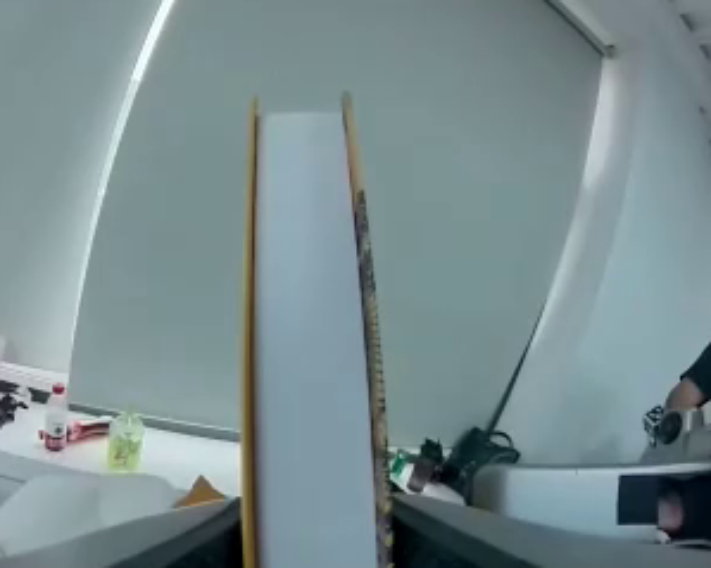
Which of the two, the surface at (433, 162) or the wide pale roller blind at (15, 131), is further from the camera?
The surface at (433, 162) is deeper.
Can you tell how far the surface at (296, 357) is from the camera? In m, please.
About 0.084 metres from the camera.
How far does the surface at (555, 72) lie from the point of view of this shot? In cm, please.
Roughly 150.9 centimetres.
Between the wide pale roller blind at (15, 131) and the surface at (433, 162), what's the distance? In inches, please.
They're about 54.3 inches apart.
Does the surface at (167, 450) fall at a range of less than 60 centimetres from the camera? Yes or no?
No.
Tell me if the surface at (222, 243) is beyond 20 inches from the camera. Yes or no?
Yes.
